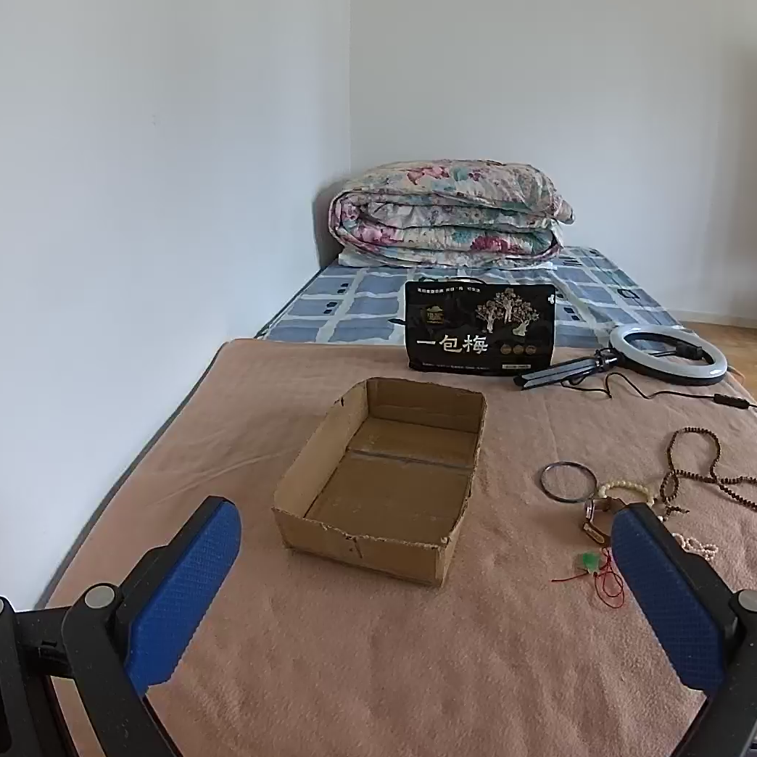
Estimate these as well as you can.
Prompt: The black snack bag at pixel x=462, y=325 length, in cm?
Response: 23.2 cm

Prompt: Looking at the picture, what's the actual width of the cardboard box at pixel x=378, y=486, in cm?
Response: 18.6 cm

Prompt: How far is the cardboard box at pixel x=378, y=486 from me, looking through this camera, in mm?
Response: 486 mm

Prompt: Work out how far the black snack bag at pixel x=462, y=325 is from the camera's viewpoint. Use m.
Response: 0.691 m

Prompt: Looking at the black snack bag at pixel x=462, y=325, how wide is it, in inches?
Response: 5.8 in

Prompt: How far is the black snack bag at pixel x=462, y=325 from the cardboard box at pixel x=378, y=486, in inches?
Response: 12.1 in

